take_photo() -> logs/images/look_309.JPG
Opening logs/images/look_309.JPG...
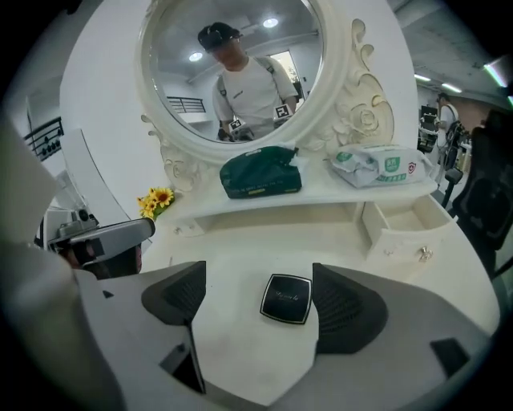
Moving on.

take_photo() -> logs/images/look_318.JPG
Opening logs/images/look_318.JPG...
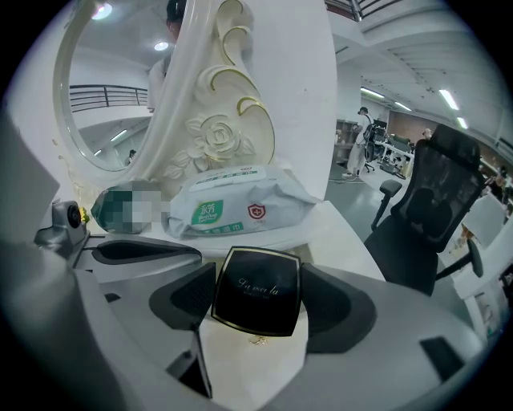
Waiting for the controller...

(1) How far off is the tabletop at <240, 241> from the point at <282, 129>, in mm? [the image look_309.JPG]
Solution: 263mm.
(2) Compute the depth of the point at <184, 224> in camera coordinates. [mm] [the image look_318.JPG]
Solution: 115mm.
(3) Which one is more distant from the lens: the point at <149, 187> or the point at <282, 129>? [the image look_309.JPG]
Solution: The point at <149, 187>.
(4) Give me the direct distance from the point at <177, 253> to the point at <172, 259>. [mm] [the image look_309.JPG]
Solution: 22mm.
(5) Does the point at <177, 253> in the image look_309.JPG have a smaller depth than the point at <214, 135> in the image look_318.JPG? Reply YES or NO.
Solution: NO.
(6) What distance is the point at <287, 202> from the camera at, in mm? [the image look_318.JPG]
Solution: 123mm.
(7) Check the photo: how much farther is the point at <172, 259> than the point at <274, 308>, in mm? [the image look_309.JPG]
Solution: 164mm.
